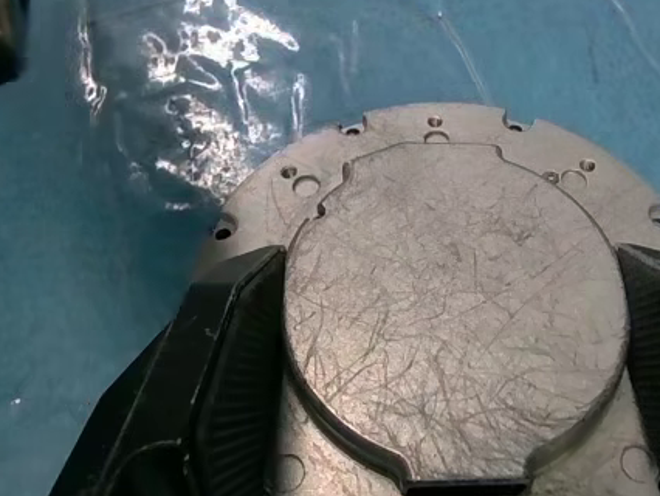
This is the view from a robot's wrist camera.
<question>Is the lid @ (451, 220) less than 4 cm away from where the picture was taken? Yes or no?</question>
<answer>no</answer>
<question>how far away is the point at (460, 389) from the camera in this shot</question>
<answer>The depth is 8.4 cm.</answer>
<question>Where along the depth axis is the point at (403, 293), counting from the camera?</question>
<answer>About 9.3 cm from the camera.</answer>
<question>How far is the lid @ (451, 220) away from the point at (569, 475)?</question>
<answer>They're about 4.1 cm apart.</answer>
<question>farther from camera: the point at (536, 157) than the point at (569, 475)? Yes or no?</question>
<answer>yes</answer>
